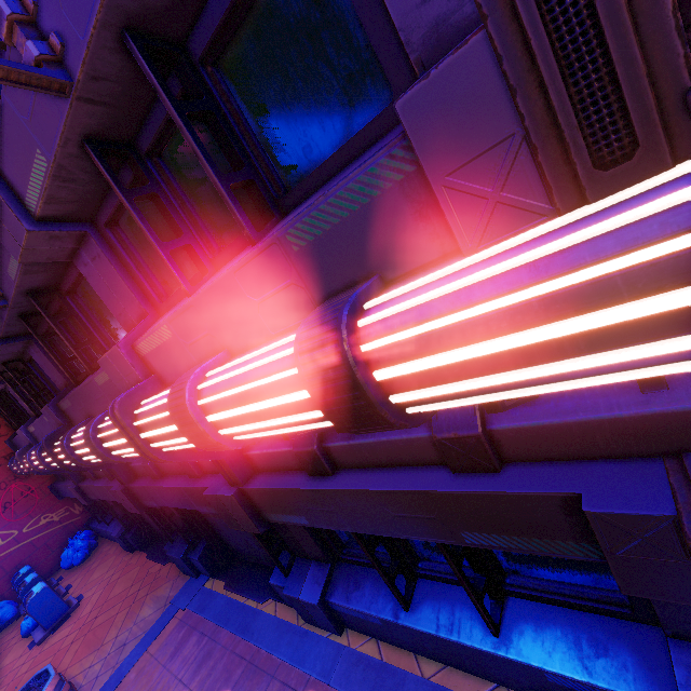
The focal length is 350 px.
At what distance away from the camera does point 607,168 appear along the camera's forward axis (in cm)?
119

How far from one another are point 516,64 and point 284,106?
78.8 inches

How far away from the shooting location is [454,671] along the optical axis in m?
4.27

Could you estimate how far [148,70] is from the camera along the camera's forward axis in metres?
2.37

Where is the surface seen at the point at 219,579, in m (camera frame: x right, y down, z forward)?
(-2.96, 5.50, 8.13)

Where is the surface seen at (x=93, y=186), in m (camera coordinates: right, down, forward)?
(-2.70, -1.70, 3.70)

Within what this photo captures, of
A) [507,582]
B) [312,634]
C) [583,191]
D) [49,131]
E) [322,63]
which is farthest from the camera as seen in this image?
[312,634]

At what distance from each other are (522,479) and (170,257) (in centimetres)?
359

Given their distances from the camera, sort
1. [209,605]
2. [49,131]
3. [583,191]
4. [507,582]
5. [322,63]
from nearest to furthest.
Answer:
[583,191]
[322,63]
[49,131]
[507,582]
[209,605]

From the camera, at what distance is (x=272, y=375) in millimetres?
2270

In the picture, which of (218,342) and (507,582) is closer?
(218,342)

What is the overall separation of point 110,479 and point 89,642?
12.7 feet

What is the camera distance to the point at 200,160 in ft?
8.30

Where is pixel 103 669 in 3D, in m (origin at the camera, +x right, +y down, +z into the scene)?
(-5.29, 7.09, 7.55)

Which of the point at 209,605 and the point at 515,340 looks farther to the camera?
the point at 209,605

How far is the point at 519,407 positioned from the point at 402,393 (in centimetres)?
125

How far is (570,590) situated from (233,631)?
6.13 m

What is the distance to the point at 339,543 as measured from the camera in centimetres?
560

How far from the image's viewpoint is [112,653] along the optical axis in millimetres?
7848

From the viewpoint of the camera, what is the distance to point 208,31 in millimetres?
2438

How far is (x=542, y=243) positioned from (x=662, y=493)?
5.67 ft

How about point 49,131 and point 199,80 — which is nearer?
point 199,80

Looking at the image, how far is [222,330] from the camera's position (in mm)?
3189
